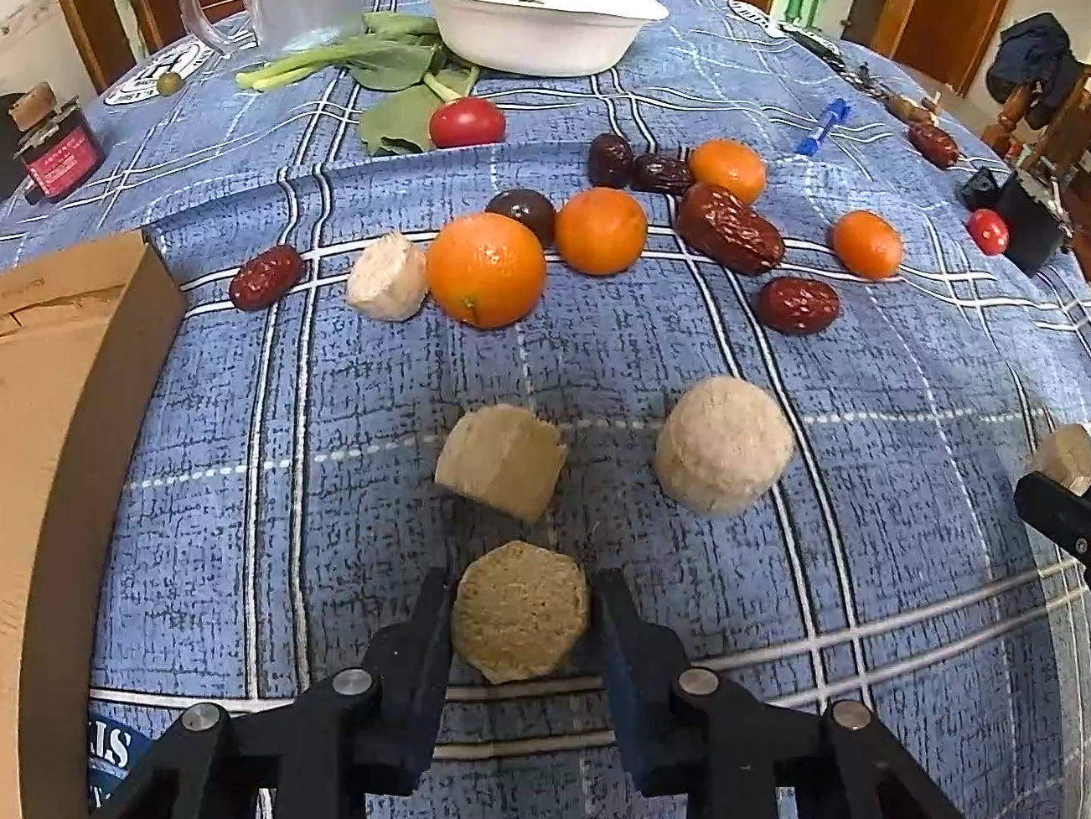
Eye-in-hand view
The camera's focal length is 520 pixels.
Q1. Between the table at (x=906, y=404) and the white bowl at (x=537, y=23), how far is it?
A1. 244 millimeters.

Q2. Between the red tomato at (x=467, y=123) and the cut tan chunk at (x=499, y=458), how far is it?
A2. 158 millimeters.

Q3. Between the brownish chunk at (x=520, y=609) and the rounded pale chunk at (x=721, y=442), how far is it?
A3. 60 millimeters.

